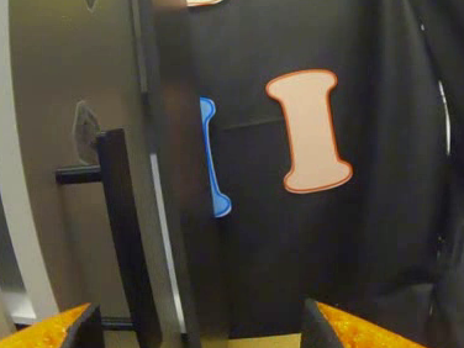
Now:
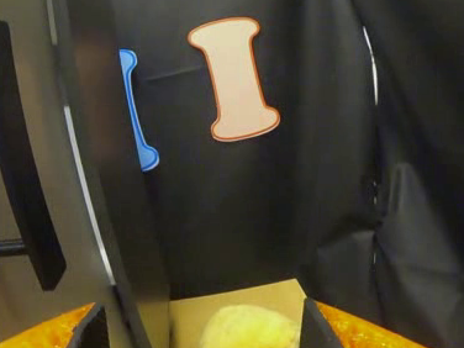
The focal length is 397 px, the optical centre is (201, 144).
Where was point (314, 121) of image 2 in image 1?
[384, 177]
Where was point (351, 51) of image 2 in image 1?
[425, 106]
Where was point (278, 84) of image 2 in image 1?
[352, 139]
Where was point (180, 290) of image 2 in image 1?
[239, 330]
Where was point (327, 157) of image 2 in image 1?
[396, 210]
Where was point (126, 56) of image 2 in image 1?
[206, 104]
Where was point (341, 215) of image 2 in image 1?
[404, 268]
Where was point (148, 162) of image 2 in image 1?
[221, 209]
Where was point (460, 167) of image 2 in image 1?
out of view
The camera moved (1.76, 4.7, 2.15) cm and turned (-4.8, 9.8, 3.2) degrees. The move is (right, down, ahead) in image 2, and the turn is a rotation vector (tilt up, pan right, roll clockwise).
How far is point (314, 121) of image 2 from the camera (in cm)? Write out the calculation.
In image 1: (384, 177)
Lens distortion: too large to triangulate
Estimated depth: about 93.6 cm
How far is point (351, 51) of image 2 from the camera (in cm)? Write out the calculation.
In image 1: (425, 106)
Lens distortion: too large to triangulate
Estimated depth: about 86.5 cm
